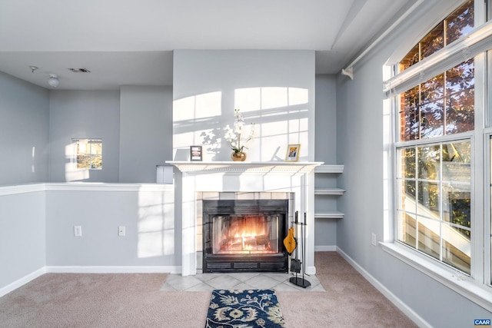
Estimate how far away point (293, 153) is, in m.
2.79
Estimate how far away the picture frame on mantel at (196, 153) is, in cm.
278.3
